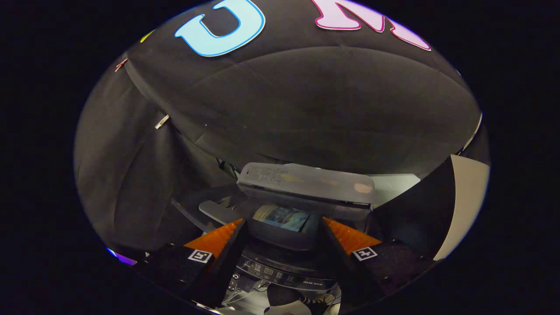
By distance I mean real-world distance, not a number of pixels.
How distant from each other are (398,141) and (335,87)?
1.158 feet

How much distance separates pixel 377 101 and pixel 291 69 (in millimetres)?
274

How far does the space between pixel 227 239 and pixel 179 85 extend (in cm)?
69.5

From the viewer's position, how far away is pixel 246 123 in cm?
59.2

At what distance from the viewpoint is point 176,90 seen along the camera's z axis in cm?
43.3

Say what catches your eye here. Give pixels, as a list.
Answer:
- washing machine (302, 238)

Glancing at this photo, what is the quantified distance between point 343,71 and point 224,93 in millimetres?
421

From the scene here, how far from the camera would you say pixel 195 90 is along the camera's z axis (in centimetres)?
44.1

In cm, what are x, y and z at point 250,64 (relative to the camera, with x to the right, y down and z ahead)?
(-10.1, -34.1, 32.4)

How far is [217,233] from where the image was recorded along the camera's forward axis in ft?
0.350

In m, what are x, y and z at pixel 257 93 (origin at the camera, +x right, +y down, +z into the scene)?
(-0.091, -0.274, 0.430)

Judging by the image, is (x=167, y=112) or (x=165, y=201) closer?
(x=167, y=112)

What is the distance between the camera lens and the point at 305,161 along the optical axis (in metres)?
0.753

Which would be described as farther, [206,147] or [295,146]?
[206,147]

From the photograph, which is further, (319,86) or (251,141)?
(251,141)

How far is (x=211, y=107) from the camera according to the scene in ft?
1.736

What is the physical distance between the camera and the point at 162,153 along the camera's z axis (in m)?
0.616

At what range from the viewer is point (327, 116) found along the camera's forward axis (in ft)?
1.480
